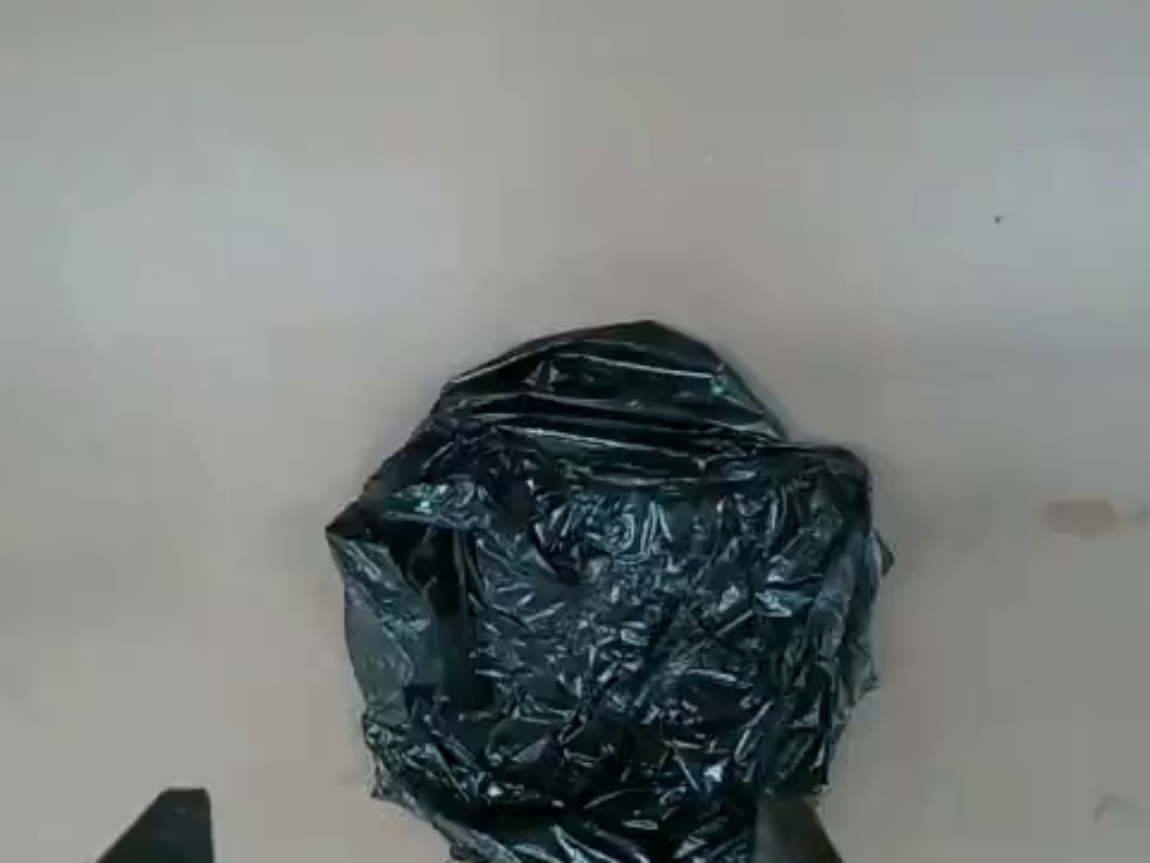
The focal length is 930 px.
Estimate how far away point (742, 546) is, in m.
0.573
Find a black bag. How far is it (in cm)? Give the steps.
Pixel: (613, 584)
Endpoints: (389, 458), (824, 783)
Apparent size = sqrt((824 - 389)**2 + (783 - 458)**2) = 543 px
Real size ~ 33.2 cm
Distance = focal length * real size / apparent size = 930 * 33.2 / 543 = 56.9 cm
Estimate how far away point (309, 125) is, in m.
0.546
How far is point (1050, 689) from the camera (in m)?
0.606
